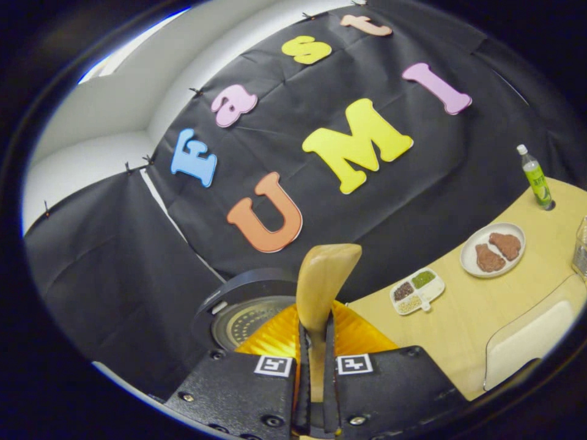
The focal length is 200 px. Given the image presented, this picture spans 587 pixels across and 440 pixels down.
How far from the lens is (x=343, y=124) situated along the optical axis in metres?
0.657

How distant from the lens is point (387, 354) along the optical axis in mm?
56

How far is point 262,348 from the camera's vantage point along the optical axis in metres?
0.077

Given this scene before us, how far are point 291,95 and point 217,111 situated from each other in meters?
0.369

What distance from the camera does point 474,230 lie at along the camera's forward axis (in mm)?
537

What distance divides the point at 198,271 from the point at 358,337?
89.9 centimetres

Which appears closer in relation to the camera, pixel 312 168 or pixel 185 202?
pixel 312 168

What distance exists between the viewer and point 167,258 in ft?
2.666

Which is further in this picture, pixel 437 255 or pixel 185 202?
pixel 185 202

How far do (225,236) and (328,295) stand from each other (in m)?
0.825

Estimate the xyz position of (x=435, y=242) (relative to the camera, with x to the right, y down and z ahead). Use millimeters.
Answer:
(553, 101, 618)

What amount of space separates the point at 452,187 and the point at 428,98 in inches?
16.34

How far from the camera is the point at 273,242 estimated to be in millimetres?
795

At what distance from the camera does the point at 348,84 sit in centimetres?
59.2

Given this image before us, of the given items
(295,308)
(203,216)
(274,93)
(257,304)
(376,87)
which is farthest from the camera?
(203,216)

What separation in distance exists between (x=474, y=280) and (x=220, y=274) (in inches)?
38.93

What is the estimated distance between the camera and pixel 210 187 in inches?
33.91

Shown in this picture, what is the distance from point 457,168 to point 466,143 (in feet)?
0.419

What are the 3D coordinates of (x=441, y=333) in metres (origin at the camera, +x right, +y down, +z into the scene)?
(0.328, 0.296, 0.277)

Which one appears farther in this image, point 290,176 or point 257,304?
point 290,176

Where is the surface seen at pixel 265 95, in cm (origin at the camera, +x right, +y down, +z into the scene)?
(-13.7, -61.3, 69.0)

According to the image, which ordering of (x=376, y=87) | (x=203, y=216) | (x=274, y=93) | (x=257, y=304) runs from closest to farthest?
(x=257, y=304)
(x=376, y=87)
(x=274, y=93)
(x=203, y=216)

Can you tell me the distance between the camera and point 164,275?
82.6cm
